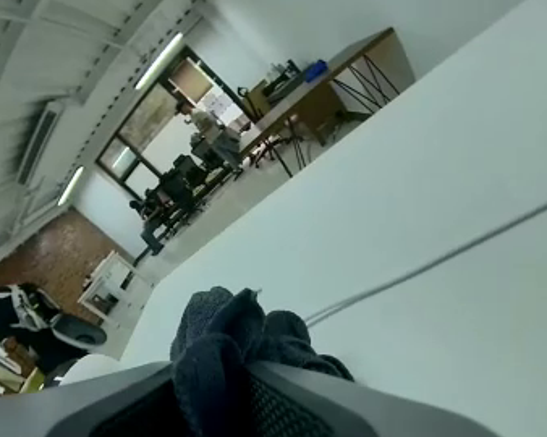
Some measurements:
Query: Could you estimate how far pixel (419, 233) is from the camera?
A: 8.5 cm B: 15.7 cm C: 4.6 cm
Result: B: 15.7 cm
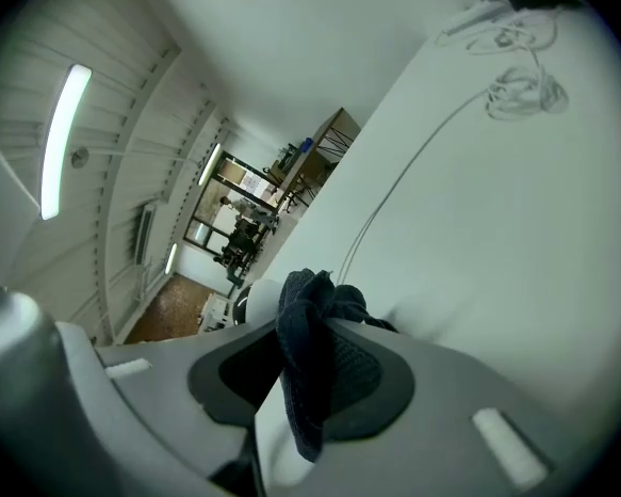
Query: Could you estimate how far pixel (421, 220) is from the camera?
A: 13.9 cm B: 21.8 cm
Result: A: 13.9 cm
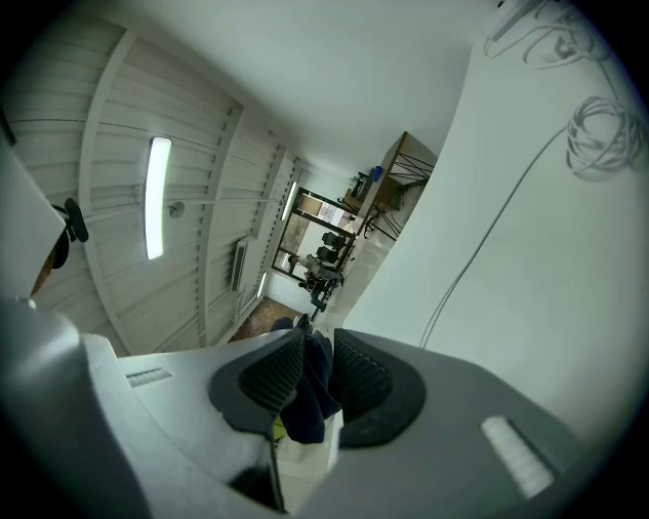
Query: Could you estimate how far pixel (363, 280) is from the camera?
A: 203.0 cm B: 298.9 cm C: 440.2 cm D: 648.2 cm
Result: B: 298.9 cm
